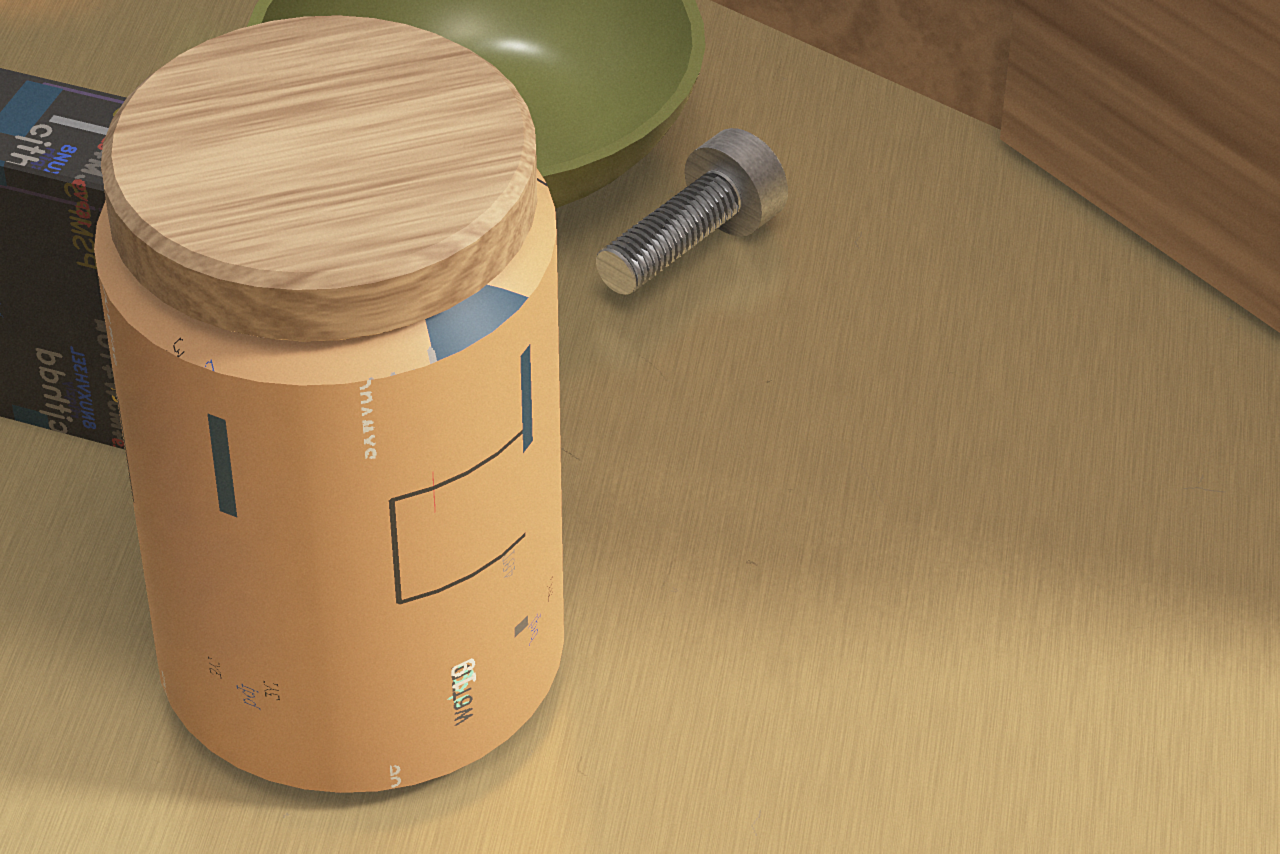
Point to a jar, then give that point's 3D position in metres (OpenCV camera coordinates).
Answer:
[339, 397], at (-0.050, -0.005, 0.511)

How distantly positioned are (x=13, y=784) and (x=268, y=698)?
0.06 meters

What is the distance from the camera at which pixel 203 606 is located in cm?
55.7

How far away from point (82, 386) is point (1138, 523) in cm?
22.1

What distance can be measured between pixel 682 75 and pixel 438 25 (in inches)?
2.87

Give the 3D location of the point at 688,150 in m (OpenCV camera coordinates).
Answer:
(0.011, -0.065, 0.729)

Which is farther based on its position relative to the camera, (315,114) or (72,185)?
(72,185)

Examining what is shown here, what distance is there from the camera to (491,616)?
564 millimetres

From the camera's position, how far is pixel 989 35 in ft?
2.36

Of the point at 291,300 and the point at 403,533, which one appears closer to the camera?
the point at 291,300

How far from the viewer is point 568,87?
740 mm

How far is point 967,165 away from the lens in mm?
726

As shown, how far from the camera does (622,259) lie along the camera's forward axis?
2.216 feet

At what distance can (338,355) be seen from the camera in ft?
1.67

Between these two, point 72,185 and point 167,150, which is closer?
point 167,150

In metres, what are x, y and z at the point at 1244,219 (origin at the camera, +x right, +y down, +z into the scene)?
(0.131, -0.045, 0.672)

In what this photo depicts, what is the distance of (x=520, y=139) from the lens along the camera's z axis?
1.717ft

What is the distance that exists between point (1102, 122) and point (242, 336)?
25.7cm
